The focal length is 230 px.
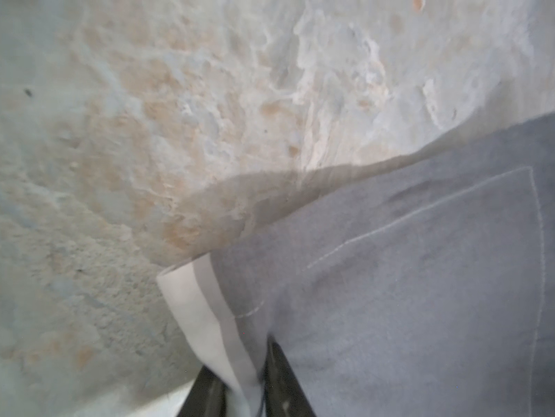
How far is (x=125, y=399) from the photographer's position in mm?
77

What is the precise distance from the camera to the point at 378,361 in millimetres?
116

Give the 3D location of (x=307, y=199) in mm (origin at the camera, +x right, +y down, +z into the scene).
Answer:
(11, -3, 98)

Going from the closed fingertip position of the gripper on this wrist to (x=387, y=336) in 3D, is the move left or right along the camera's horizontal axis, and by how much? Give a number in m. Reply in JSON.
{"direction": "right", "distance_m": 0.062}

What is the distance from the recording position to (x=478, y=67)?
130mm

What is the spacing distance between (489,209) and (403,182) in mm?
61

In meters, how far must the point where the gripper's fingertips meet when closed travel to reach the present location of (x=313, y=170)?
0.07

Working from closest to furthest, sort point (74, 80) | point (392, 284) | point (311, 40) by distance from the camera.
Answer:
1. point (74, 80)
2. point (311, 40)
3. point (392, 284)

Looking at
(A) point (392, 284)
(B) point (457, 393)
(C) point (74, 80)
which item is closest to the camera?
(C) point (74, 80)

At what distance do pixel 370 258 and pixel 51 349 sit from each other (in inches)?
4.81

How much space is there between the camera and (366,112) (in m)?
0.10

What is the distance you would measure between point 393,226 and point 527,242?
104 millimetres

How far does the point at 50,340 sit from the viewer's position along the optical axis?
65mm

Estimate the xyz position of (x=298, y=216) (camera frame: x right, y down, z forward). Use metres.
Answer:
(0.008, 0.003, 0.094)

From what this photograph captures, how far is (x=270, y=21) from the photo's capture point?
3.25 inches

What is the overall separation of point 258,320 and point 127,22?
0.329ft

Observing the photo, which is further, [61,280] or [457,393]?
[457,393]

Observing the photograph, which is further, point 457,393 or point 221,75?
point 457,393

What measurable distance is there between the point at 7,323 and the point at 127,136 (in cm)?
6.3

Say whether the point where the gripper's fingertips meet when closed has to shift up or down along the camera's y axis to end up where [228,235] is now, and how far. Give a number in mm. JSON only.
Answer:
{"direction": "up", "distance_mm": 42}

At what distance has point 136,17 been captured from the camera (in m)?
0.07

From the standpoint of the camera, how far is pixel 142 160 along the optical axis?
0.07m

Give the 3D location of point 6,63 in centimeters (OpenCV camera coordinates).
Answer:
(-7.2, -3.6, 5.4)

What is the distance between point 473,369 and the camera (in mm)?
151

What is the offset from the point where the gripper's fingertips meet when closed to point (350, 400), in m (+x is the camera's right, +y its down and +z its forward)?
(0.044, 0.030, 0.016)

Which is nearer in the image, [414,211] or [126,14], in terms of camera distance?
[126,14]

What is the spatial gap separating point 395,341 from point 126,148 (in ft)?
0.46
